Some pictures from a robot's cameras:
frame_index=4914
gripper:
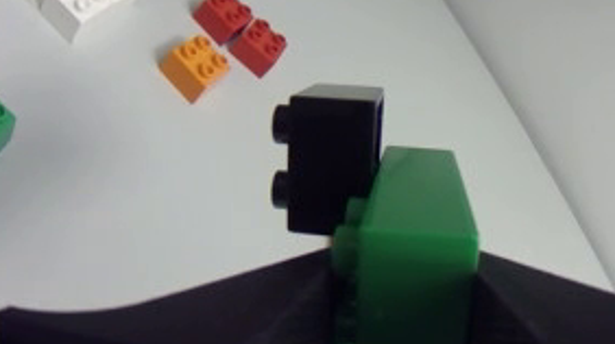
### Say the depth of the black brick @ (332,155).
107 mm

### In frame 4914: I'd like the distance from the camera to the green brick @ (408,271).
77 mm

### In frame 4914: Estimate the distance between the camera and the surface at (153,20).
313 mm

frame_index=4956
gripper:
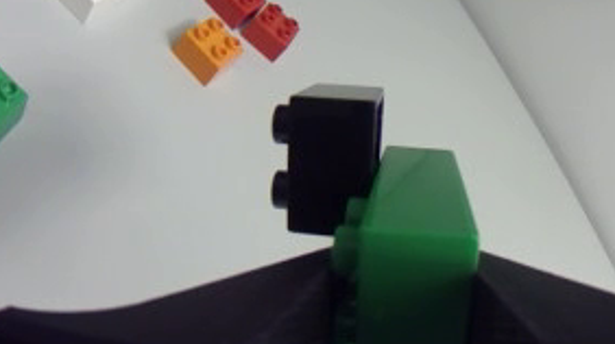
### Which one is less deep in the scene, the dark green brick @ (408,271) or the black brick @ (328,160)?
The dark green brick

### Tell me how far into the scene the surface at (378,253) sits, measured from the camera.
77 mm

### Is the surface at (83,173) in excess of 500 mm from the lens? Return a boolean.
False

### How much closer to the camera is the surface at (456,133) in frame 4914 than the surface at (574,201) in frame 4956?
111 mm

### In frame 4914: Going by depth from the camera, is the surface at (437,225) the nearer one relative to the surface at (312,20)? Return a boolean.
True

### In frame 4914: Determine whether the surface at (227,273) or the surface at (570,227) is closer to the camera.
The surface at (227,273)

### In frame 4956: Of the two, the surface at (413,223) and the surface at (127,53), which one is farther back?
The surface at (127,53)

